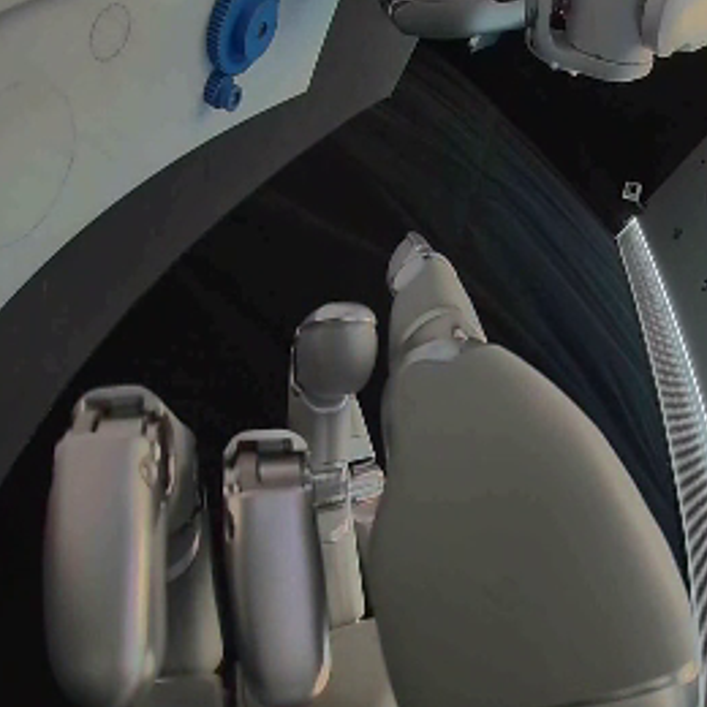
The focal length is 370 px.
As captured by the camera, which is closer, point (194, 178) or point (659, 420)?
point (194, 178)

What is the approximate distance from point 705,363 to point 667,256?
2.746 feet

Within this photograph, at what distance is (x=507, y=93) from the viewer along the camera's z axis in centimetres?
228.6

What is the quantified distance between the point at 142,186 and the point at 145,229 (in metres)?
0.034

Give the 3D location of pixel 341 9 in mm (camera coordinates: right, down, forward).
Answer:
(-24, -282, 322)

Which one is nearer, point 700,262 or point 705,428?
point 705,428

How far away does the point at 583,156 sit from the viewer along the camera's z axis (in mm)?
2256

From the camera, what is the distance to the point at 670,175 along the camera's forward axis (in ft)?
6.570

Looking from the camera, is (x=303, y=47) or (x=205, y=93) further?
(x=303, y=47)

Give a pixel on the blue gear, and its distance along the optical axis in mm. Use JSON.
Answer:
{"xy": [246, 20], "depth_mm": 193}

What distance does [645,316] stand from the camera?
1675mm

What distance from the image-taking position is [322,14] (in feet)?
0.959

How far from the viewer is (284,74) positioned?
0.309 m

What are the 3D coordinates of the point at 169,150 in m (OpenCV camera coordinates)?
(-0.128, -0.111, 0.227)

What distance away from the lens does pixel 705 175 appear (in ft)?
5.291

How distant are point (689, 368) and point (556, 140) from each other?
66.95 inches

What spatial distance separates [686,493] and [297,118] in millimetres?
1612

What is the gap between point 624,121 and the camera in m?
2.025
